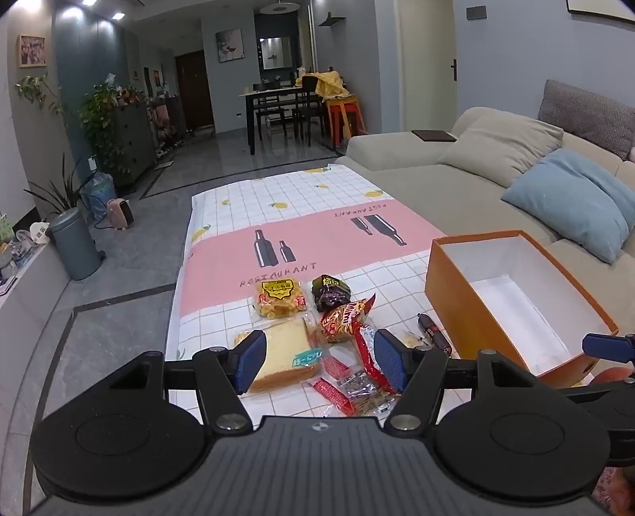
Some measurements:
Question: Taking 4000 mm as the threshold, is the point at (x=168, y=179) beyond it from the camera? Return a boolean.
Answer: false

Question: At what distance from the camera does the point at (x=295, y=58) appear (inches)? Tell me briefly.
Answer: Measured from the camera, the point at (x=295, y=58) is 165.5 in away.

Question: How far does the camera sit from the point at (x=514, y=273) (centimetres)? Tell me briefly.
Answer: The point at (x=514, y=273) appears at a camera distance of 51.0 cm.

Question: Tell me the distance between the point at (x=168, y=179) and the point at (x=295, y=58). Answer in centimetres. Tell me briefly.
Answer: Between the point at (x=168, y=179) and the point at (x=295, y=58), the distance is 321.0 cm.

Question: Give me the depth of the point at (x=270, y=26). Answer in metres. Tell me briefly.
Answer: Measured from the camera, the point at (x=270, y=26) is 3.741 m away.

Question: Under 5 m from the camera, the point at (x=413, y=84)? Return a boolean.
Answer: true

